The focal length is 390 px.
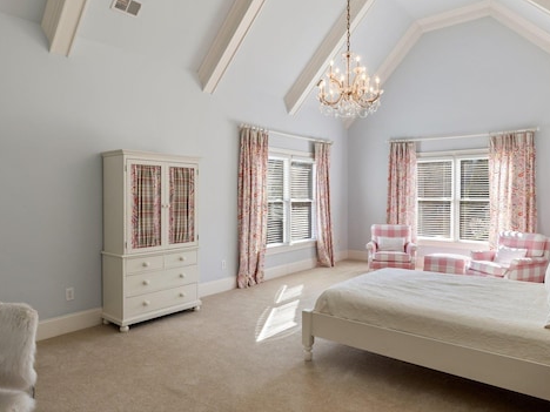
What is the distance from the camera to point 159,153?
4.45 metres

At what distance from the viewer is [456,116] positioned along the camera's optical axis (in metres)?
6.29

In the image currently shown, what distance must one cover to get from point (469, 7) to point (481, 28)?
0.38 meters

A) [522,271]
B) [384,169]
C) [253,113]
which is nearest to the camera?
[522,271]

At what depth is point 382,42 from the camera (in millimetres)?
6339

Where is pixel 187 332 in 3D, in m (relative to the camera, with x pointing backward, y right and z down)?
(-3.92, -0.85, 1.24)

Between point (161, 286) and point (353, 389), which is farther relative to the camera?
point (161, 286)

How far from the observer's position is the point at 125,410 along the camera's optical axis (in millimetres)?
2579

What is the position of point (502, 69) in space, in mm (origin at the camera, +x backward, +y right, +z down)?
(-5802, 3512, -2104)

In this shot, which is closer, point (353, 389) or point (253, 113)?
point (353, 389)

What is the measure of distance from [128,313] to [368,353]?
2343 mm

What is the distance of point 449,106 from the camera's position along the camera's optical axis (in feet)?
20.8

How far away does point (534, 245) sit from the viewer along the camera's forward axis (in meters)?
5.02

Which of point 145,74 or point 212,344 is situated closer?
point 212,344

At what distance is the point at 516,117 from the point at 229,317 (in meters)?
5.08

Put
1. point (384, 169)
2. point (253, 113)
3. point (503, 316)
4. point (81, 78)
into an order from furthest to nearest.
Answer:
1. point (384, 169)
2. point (253, 113)
3. point (81, 78)
4. point (503, 316)

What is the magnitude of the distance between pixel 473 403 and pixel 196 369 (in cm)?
199

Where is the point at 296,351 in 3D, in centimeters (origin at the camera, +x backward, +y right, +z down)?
(-343, 19, 126)

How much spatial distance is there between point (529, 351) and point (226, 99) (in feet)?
14.6

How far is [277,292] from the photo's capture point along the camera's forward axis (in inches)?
210

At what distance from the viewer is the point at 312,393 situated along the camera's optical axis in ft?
8.93

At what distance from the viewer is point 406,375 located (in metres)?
2.98

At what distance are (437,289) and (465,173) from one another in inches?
149
